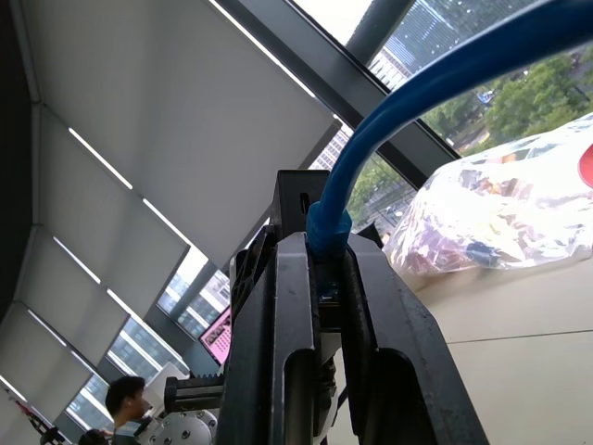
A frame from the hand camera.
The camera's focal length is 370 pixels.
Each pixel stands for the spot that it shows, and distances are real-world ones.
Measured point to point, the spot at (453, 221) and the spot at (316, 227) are 18.9 in apart.
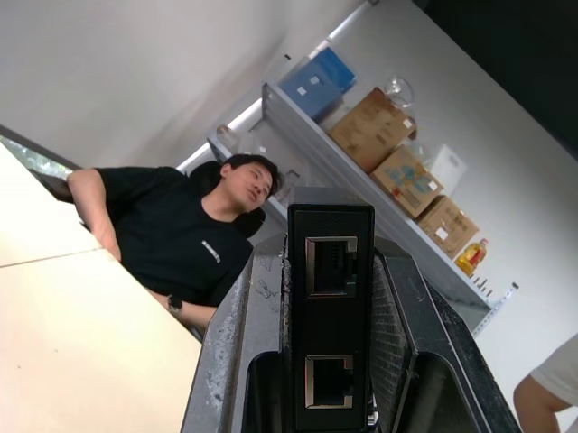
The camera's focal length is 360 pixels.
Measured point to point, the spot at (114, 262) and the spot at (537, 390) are 40.8 in apart.
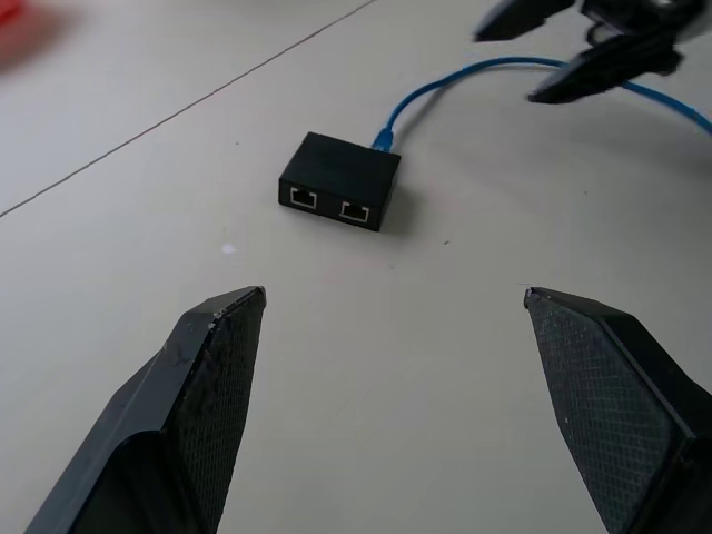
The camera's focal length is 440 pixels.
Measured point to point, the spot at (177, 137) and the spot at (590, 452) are 9.6 in apart.
